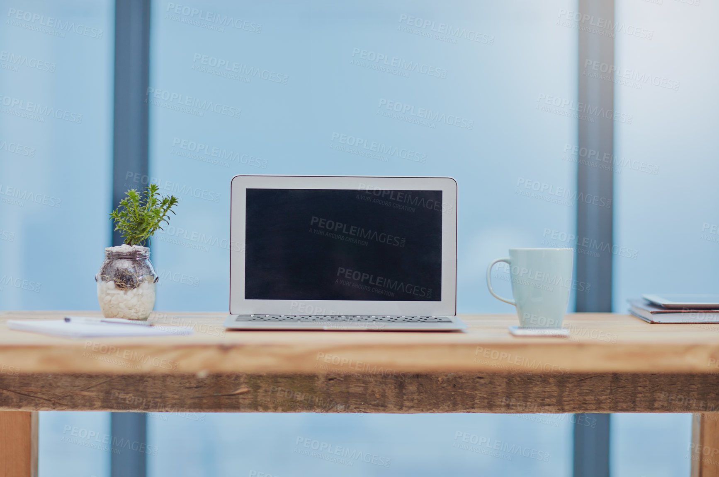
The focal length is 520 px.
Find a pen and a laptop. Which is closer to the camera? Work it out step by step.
Pen: at (103, 321), depth: about 68.2 cm
Laptop: at (343, 253), depth: about 77.7 cm
Comparison: 68.2 < 77.7
Closer: pen
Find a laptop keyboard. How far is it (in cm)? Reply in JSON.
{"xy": [340, 319], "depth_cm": 74.7}
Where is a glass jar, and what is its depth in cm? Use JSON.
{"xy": [127, 283], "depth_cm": 77.3}
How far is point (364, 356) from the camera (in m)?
0.612
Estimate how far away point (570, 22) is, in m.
1.027
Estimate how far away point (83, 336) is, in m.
0.618
